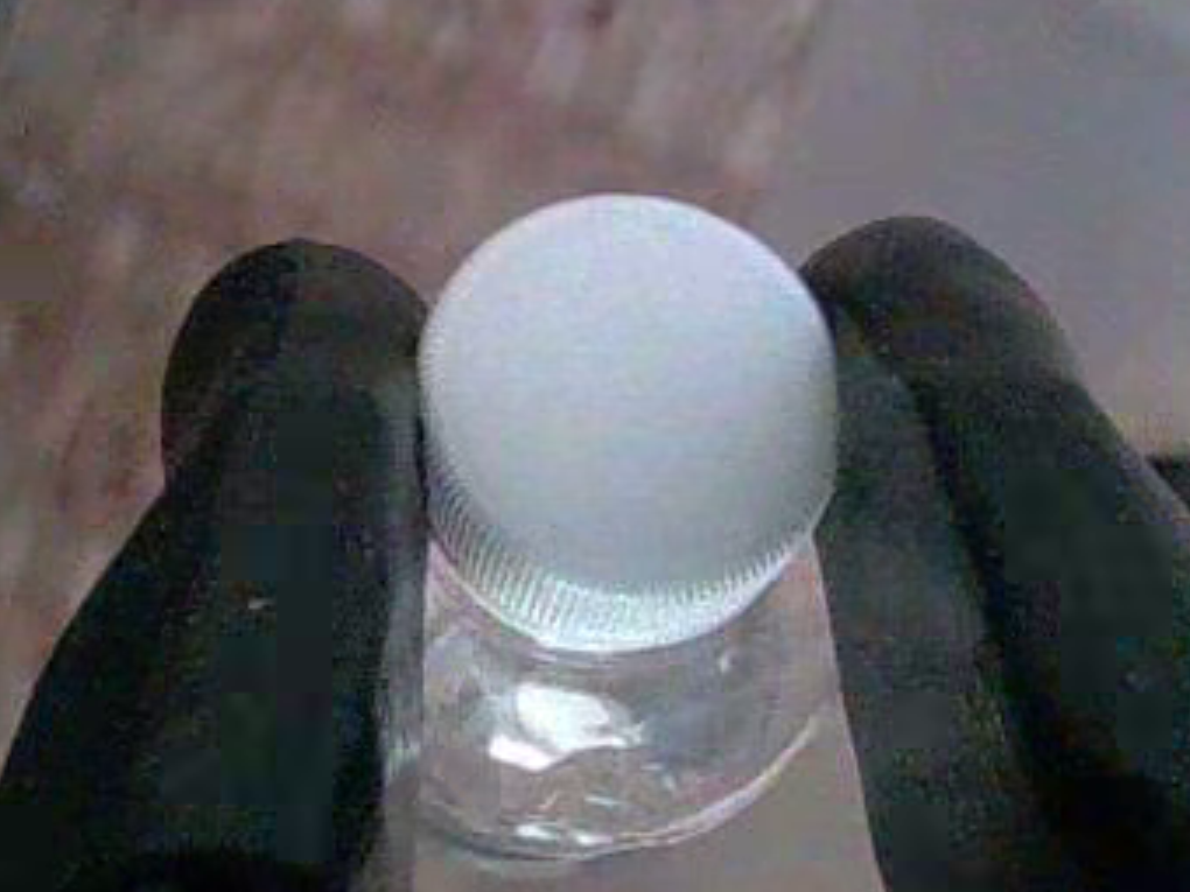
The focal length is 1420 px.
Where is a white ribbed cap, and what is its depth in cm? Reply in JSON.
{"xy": [628, 365], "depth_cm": 9.1}
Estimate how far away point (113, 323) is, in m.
0.759
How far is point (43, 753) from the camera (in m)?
0.061
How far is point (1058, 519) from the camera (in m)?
0.066
